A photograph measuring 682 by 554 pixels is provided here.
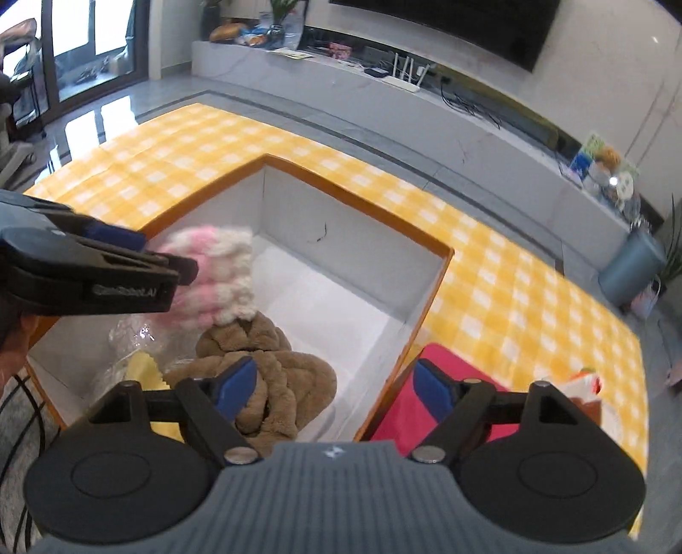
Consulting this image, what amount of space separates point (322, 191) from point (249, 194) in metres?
0.081

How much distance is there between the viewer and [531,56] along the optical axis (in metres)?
1.015

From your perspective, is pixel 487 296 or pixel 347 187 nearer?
pixel 487 296

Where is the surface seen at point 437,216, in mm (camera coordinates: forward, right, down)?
(498, 165, -117)

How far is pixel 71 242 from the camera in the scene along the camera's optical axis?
0.103m

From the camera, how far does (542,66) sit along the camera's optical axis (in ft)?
3.529

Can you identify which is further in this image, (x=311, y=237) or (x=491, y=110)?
(x=491, y=110)

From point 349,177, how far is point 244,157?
184 mm

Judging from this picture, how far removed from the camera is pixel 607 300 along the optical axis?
119.5 cm

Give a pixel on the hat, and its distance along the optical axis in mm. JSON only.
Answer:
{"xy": [213, 277], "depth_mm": 214}

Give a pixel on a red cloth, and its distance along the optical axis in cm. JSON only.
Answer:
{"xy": [401, 400], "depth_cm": 17.3}

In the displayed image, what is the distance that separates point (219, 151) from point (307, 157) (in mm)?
159

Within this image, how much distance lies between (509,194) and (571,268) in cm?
49.7

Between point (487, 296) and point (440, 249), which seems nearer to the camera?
point (440, 249)

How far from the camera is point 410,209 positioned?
491 millimetres

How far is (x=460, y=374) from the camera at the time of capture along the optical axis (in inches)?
7.50

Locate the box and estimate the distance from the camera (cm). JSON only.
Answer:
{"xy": [349, 238], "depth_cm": 32.1}

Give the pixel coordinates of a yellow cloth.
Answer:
(140, 370)

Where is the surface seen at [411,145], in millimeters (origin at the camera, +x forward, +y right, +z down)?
(1560, 400, -762)

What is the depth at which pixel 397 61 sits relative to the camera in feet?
4.727

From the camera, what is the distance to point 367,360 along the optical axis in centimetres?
30.6
